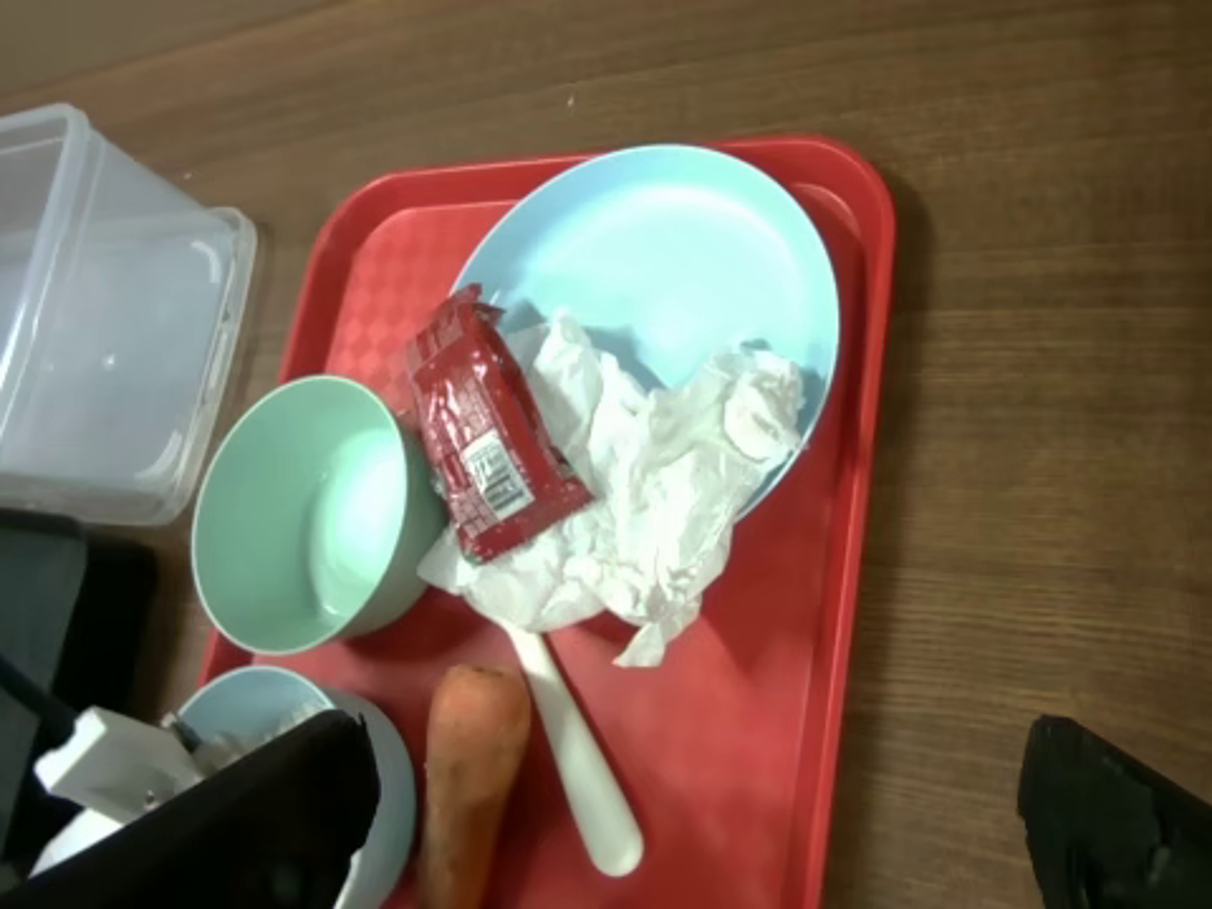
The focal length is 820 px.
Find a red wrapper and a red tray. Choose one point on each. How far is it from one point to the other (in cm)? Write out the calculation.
Red wrapper: at (511, 483), depth ≈ 31.6 cm
Red tray: at (718, 723), depth ≈ 30.3 cm
Offset in the image plane ≈ 11.9 cm
Depth offset = 31.6 - 30.3 = 1.3 cm
Straight-line distance = √(offset in the image plane² + depth offset²) = √(11.9² + 1.3²) = 12.0 cm
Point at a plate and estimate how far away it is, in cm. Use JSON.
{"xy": [662, 241], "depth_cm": 36.2}
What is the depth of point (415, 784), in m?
0.337
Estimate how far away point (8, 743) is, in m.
0.437
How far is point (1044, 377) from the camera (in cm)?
29.5
